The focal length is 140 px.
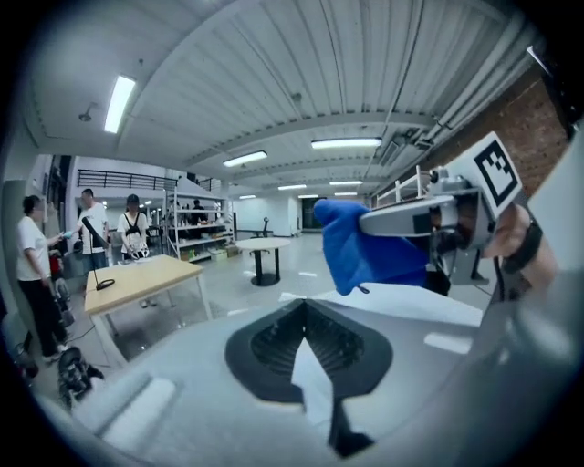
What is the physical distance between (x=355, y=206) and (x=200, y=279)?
1.380m

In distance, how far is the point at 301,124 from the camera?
1.918 meters

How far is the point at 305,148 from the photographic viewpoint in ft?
9.699

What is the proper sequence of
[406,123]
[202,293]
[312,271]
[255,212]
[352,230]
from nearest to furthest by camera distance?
[352,230] → [202,293] → [406,123] → [312,271] → [255,212]

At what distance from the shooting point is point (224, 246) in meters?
3.998

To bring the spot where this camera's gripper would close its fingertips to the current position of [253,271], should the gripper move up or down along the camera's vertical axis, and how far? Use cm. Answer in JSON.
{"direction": "down", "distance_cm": 82.9}

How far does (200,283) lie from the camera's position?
3.427 feet

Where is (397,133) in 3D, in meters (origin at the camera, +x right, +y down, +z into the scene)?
(1.922, -1.890, 1.945)

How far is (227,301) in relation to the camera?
5.679ft

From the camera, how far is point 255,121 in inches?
74.28

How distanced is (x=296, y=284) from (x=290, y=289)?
0.636ft

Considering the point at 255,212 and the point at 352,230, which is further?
the point at 255,212

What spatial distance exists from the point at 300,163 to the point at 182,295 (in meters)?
4.219

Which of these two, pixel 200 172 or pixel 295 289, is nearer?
pixel 295 289

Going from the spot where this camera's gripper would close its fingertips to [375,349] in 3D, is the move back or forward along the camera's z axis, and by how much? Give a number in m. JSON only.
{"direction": "back", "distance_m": 0.066}

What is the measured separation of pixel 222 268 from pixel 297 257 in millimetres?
1990

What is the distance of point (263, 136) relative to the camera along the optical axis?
2.165 meters

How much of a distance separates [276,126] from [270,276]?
2.780 m

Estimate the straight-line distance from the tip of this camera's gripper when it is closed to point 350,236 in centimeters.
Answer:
8.6

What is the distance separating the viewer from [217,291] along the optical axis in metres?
1.949

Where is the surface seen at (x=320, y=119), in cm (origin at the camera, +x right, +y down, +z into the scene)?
(37.1, -179.7, 180.5)

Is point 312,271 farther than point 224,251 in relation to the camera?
No

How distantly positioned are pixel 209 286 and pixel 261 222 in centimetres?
399.0

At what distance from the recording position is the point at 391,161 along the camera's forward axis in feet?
8.872

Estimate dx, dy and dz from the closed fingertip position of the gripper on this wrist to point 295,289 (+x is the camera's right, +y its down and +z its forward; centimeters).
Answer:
(-4.4, 90.9, 205.1)

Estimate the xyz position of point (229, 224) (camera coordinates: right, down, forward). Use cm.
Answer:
(-224.1, -22.3, 424.2)

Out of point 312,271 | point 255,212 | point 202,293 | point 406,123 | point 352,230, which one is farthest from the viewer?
point 255,212
